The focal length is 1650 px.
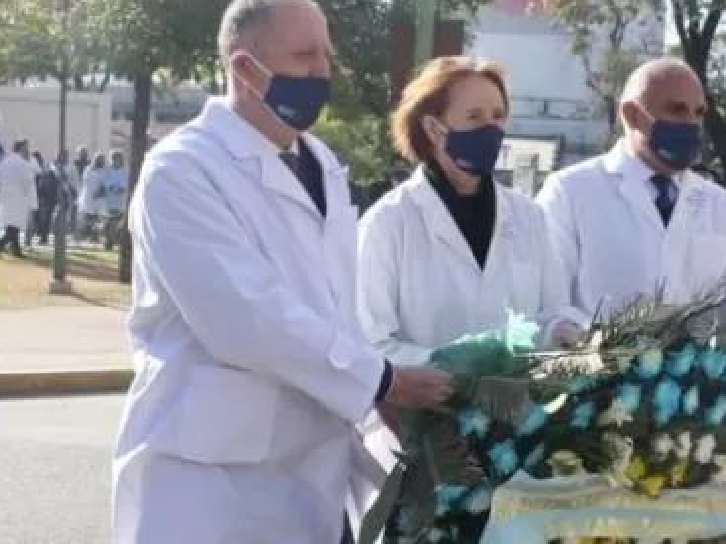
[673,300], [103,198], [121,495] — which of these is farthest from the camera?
[103,198]

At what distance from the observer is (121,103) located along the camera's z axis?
214 feet

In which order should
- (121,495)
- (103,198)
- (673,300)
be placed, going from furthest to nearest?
(103,198) → (673,300) → (121,495)

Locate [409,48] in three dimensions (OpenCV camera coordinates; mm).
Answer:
(377, -1771, 13342)

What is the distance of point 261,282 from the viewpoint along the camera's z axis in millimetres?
3148

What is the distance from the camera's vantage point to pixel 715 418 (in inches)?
134

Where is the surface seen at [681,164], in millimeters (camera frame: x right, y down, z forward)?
(843, -285, 4365)

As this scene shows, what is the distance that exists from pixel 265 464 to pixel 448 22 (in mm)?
10811

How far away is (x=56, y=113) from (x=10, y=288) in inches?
584

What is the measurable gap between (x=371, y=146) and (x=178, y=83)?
4658 mm

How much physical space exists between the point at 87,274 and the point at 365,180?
222 inches

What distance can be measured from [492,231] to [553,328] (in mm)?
311

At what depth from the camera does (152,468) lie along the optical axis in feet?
10.6

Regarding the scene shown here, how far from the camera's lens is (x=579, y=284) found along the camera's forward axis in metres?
4.33

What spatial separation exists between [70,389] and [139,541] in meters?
9.70

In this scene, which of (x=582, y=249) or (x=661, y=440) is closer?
(x=661, y=440)

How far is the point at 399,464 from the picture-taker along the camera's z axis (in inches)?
137

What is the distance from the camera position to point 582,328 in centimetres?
382

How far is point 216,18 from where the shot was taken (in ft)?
66.0

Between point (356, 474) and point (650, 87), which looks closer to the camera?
point (356, 474)

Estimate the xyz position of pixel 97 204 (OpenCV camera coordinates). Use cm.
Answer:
(-468, -118, 2999)

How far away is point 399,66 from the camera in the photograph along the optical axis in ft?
43.7

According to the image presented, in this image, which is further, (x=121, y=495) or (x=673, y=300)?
(x=673, y=300)
